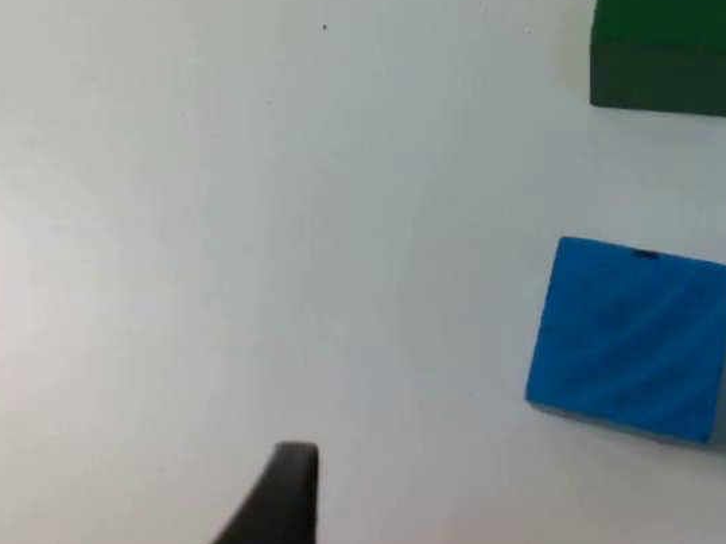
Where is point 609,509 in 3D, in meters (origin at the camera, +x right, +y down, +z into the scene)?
(0.081, 0.078, 0.273)

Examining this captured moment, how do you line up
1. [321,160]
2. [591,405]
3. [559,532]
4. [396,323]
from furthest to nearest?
[321,160] > [396,323] > [559,532] > [591,405]

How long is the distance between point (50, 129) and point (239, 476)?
0.187 m

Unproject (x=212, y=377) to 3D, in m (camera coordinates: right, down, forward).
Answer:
(-0.060, 0.042, 0.324)

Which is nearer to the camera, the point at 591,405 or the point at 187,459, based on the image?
the point at 591,405

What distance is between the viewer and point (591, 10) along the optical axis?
1.064 ft

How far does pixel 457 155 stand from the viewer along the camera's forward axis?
0.323m

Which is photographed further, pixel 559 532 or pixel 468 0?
pixel 468 0

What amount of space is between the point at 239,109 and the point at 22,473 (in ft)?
0.577

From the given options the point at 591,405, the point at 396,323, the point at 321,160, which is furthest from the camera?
the point at 321,160

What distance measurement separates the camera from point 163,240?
0.348m

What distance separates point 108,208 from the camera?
0.359 metres

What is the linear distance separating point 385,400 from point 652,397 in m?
0.104

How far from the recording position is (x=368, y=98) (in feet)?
1.116

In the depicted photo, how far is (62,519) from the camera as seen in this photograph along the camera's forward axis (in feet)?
1.058

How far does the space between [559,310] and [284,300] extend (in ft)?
0.393

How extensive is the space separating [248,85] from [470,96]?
3.85 inches

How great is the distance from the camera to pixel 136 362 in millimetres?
334

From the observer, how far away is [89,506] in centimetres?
32.1

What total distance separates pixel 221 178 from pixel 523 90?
0.422 ft

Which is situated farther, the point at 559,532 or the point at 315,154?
the point at 315,154

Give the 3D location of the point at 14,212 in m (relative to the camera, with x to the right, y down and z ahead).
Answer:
(-0.158, -0.027, 0.372)

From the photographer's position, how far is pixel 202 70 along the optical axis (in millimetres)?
367
